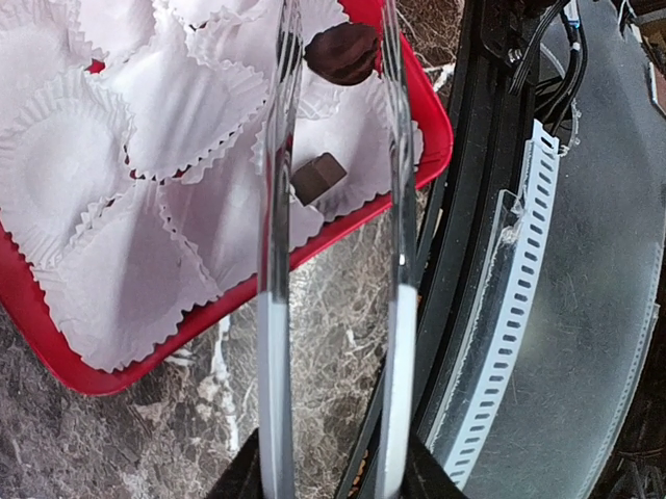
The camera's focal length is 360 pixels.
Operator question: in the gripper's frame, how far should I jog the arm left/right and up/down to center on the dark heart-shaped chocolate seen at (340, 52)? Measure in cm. Right 0.3 centimetres, then up 10.5 centimetres.
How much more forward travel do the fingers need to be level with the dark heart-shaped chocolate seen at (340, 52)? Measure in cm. 6.9 centimetres.
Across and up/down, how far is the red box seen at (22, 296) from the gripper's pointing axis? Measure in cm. Left 11.6 centimetres, then up 3.1 centimetres.
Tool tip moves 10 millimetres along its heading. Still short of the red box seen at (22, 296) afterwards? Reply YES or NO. YES.
